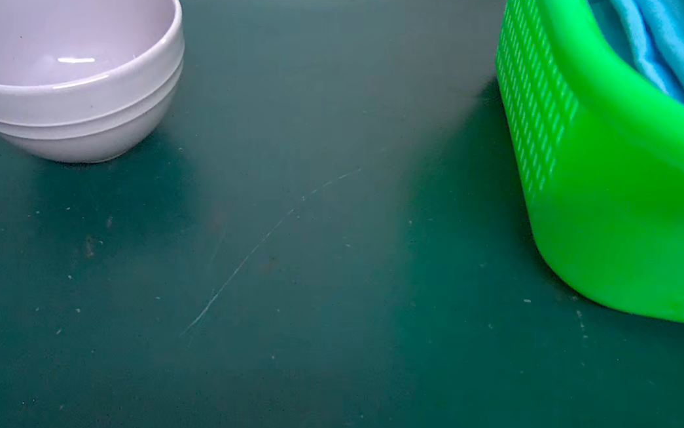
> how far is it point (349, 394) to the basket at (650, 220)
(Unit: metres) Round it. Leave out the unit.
0.11
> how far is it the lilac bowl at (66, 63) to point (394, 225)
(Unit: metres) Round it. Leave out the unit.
0.21
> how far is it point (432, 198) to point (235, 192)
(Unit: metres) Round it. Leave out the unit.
0.10
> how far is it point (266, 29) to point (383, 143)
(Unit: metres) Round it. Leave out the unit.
0.15
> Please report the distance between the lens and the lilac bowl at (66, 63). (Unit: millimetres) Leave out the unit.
243
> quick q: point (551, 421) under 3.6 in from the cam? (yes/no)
No.
